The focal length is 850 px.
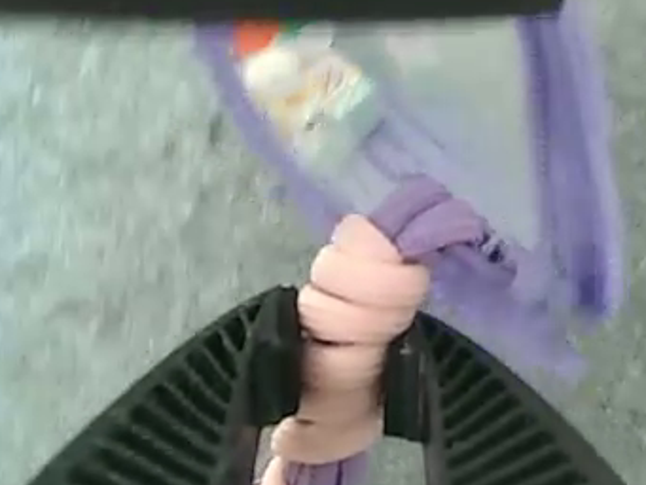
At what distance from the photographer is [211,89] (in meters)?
0.35

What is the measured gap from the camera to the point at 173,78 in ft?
1.18

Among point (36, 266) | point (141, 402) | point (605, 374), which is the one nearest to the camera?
point (141, 402)

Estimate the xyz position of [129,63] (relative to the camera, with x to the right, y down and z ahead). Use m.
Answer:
(-0.081, -0.076, 0.367)

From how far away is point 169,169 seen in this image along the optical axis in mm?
347

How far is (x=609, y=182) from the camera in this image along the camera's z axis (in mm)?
304

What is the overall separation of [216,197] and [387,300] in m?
0.22

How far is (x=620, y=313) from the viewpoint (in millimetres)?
290

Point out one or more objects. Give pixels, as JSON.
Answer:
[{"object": "cord", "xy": [349, 317]}, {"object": "strap", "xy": [432, 228]}]

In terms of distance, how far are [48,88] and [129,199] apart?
2.67 inches

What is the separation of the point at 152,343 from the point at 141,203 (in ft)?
0.19

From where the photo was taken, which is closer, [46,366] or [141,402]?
[141,402]

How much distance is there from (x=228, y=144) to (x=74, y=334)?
0.09 meters

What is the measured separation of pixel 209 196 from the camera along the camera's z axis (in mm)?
339

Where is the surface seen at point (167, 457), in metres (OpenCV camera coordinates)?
(-0.017, 0.024, 0.099)

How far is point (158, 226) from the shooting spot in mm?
340

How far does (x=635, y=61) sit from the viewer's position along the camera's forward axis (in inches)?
12.44
